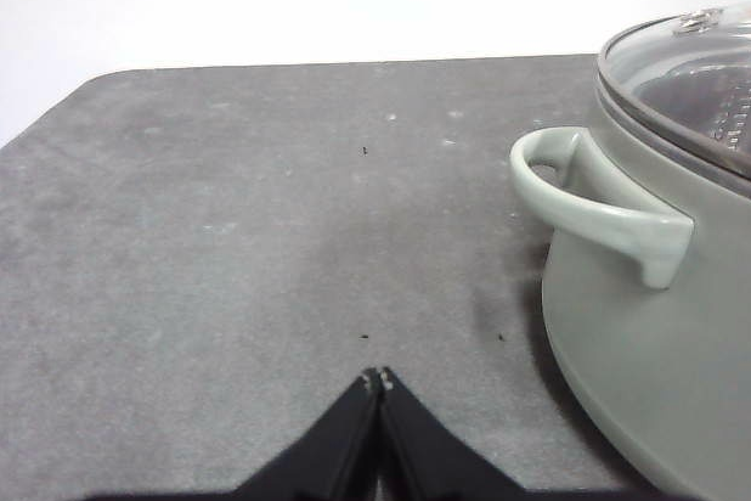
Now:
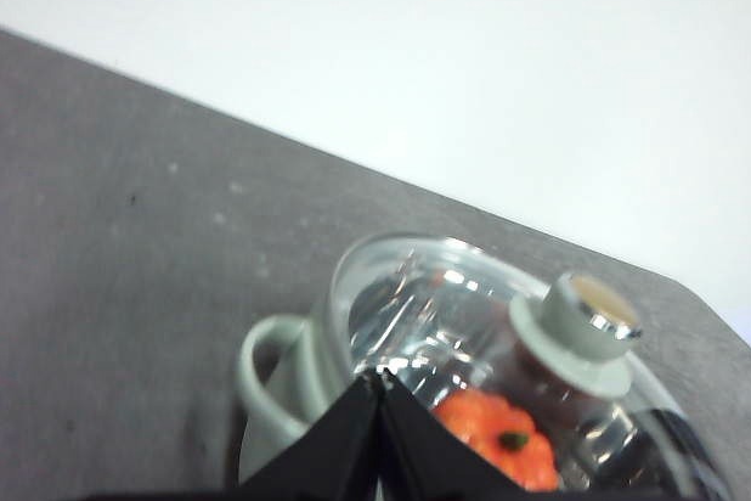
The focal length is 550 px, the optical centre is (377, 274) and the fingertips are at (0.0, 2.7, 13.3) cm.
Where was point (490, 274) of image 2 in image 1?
out of view
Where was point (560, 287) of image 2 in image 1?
out of view
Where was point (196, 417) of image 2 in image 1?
[484, 312]
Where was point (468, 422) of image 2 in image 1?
out of view
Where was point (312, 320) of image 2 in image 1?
[588, 126]
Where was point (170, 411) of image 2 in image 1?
[456, 310]
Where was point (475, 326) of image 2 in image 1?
out of view
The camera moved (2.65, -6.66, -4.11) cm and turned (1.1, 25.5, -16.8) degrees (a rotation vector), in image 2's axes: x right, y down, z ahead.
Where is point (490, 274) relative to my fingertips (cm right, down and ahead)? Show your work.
In image 1: out of view, so can't triangulate
Depth by eye ≈ 37.9 cm
Right of the camera = (x − centre x) × depth / focal length = (490 − 377) × 37.9 / 550 = 7.8 cm
Down from the camera = (y − centre y) × depth / focal length = (274 − 274) × 37.9 / 550 = 0.0 cm
From the fingertips = (right, down, depth) − fingertips = (7.8, 0.0, 37.9) − (0.0, 2.7, 13.3) = (7.8, -2.7, 24.6) cm
Would closing now pinch that exact spot? no
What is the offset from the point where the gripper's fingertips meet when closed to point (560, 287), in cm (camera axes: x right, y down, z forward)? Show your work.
In image 1: out of view, so can't triangulate
Depth by eye ≈ 27.2 cm
Right of the camera = (x − centre x) × depth / focal length = (560 − 377) × 27.2 / 550 = 9.1 cm
Down from the camera = (y − centre y) × depth / focal length = (287 − 274) × 27.2 / 550 = 0.6 cm
From the fingertips = (right, down, depth) − fingertips = (9.1, 0.6, 27.2) − (0.0, 2.7, 13.3) = (9.1, -2.1, 13.9) cm
Would closing now pinch that exact spot? no
